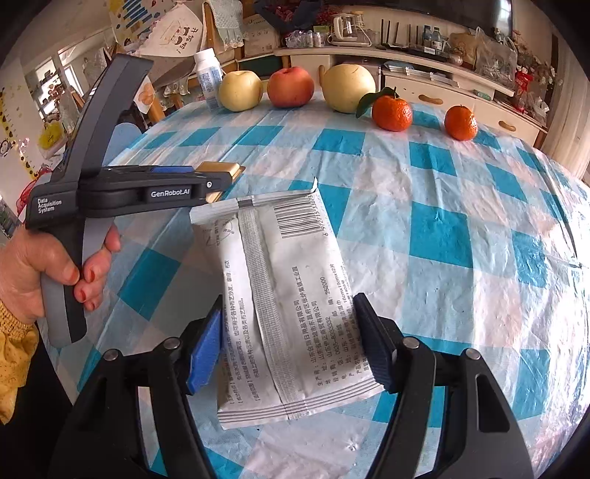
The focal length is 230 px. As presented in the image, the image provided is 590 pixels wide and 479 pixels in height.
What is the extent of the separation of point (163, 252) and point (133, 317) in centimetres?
6.5

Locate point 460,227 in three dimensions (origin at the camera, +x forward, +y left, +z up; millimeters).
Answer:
(151, -142, 11)

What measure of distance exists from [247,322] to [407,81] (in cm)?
136.1

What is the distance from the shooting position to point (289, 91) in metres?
0.293

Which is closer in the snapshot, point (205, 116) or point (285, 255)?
point (285, 255)

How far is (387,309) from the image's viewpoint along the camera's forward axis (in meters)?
0.127

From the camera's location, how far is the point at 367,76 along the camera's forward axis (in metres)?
0.238

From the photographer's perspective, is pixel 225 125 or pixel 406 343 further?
pixel 225 125

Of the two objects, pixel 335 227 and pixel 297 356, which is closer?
pixel 297 356

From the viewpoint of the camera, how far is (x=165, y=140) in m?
0.342

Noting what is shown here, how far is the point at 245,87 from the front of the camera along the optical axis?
0.306 metres

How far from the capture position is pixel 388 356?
0.069 meters

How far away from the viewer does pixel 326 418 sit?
0.095 metres

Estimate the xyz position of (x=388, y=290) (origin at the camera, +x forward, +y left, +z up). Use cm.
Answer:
(13.5, -6.3, -3.2)

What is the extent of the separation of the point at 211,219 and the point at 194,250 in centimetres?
5.2

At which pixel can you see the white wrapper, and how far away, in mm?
(280, 301), 106 mm

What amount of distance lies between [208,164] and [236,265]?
0.158 metres

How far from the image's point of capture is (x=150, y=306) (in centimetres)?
15.0
